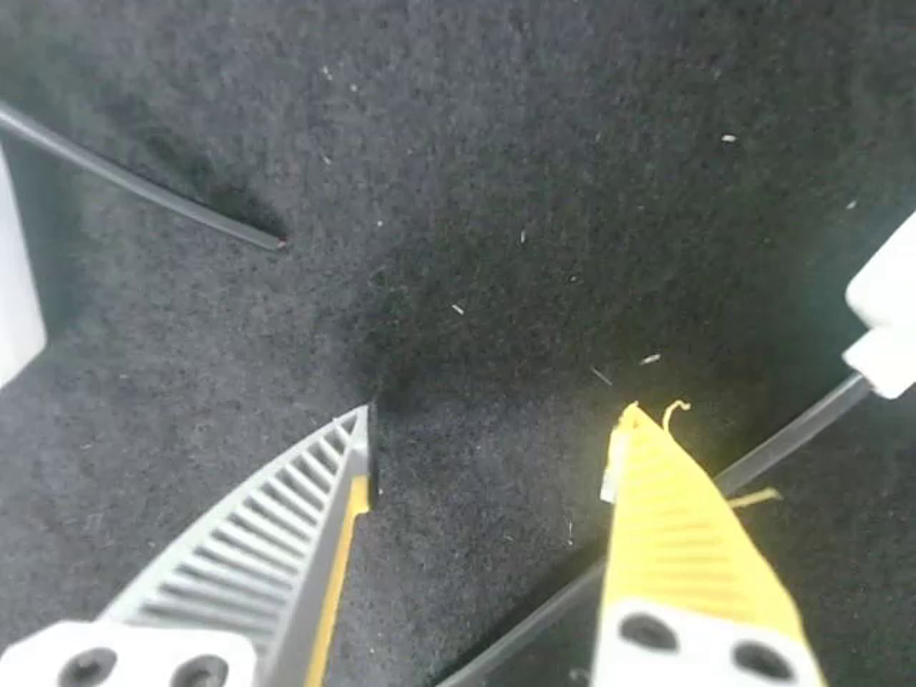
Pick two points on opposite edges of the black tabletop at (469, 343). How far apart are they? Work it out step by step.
Physical size ≈ 15.2 cm
Opposite edges: (49, 343), (849, 343)
Size in the image = 849 - 49 = 800 px
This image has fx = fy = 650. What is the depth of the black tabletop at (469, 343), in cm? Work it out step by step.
Depth = focal length × physical size / size in the image = 650 × 15.2 / 800 = 12.3 cm
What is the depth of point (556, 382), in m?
0.128
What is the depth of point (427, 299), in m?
0.122
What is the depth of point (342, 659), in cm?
14.7
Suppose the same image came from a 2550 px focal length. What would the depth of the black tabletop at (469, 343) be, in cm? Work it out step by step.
Depth = focal length × physical size / size in the image = 2550 × 15.2 / 800 = 48.5 cm
